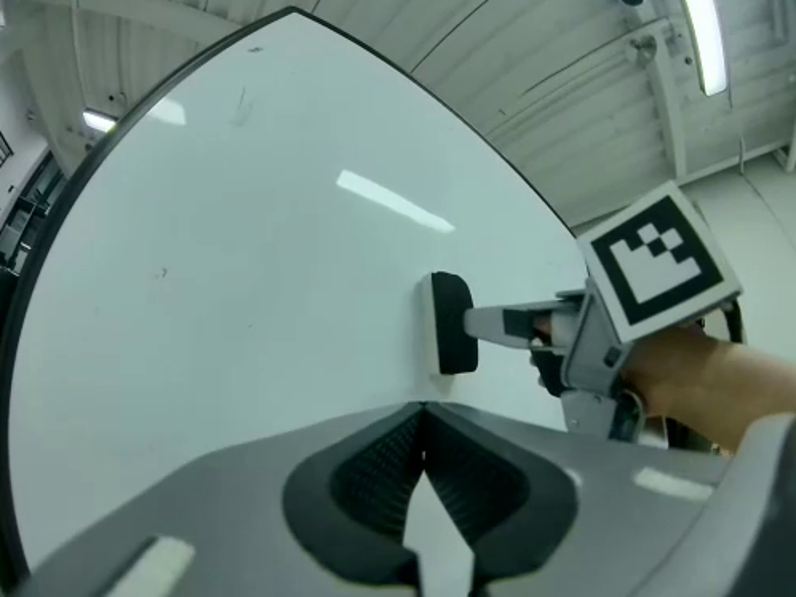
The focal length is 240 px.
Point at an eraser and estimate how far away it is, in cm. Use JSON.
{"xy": [451, 323], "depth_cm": 24.1}
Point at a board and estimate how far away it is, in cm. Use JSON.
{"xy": [237, 280], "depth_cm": 14.8}
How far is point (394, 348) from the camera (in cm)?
22.0
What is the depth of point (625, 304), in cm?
9.9
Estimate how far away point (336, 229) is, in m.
0.21
